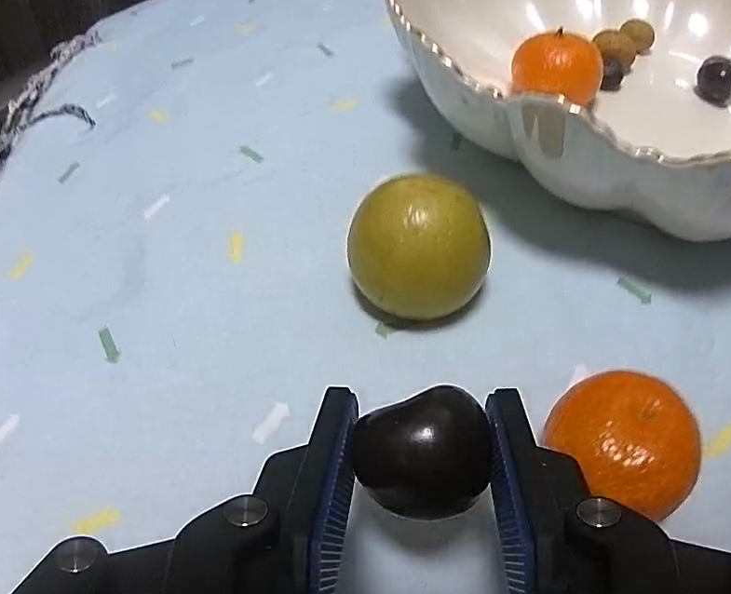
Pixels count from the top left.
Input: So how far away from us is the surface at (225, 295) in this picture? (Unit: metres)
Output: 0.206 m
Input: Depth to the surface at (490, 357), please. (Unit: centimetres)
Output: 18.6 cm
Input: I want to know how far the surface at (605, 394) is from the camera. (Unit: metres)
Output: 0.136 m
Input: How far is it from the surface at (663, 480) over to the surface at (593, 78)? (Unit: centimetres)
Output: 20.7 cm
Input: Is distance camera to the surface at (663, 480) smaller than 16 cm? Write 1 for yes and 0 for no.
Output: 1
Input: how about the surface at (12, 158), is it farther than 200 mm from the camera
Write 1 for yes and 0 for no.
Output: 1
